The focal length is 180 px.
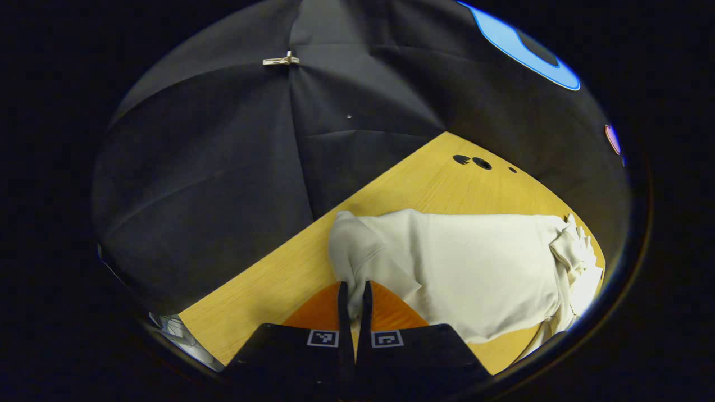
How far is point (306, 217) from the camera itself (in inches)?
21.44

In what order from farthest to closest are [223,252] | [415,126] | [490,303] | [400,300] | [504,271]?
[415,126] → [223,252] → [504,271] → [490,303] → [400,300]

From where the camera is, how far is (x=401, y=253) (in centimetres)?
17.2

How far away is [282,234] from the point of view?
0.497 m

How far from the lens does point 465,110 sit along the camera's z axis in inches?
14.07

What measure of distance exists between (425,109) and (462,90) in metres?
0.136

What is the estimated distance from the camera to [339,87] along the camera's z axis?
1.344ft

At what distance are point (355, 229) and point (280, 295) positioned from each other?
0.106 metres

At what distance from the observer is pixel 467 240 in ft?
0.605

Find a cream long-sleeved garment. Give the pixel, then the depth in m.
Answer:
(476,268), 0.155 m

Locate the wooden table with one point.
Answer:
[269, 284]

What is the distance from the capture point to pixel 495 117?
30.5 cm

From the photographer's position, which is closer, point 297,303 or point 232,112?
point 297,303

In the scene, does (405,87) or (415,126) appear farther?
(415,126)

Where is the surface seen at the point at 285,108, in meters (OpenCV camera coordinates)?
(-0.200, -0.294, 0.408)

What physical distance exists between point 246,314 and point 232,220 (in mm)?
367

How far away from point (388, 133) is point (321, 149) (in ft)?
0.696

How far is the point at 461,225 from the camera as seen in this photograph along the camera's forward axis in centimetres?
20.1

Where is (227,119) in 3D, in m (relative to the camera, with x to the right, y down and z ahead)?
(-0.324, -0.235, 0.316)
